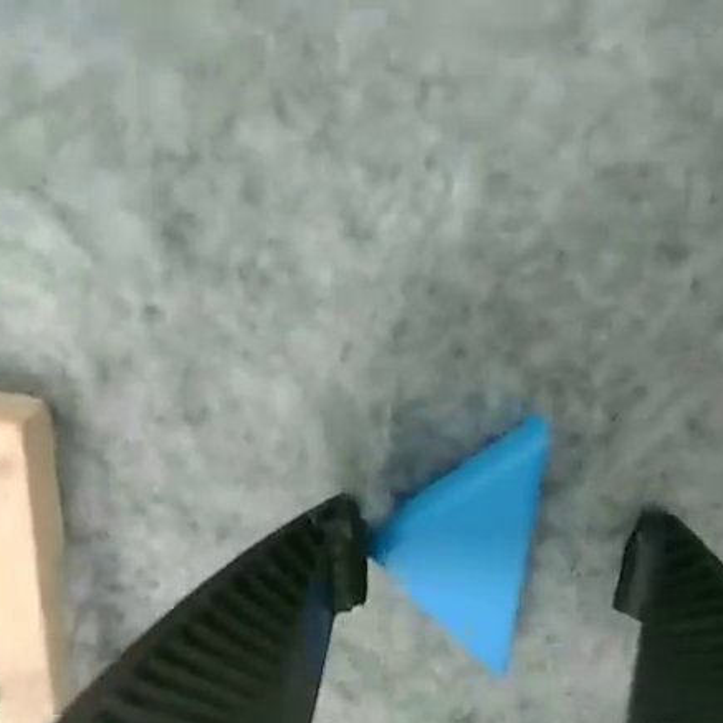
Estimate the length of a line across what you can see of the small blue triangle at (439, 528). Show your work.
True size ~ 2.2 cm
Edges: (389, 518), (530, 546)
Size in pixels = sqrt((530 - 389)**2 + (546 - 518)**2) = 144 px
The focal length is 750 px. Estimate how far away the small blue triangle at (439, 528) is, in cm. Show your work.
Distance from the camera = focal length * true size / size in pixels = 750 * 2.2 / 144 = 11.5 cm
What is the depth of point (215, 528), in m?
0.122
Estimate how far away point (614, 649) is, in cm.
12.9
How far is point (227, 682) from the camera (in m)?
0.086
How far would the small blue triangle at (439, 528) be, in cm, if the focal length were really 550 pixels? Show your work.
Distance from the camera = focal length * true size / size in pixels = 550 * 2.2 / 144 = 8.4 cm
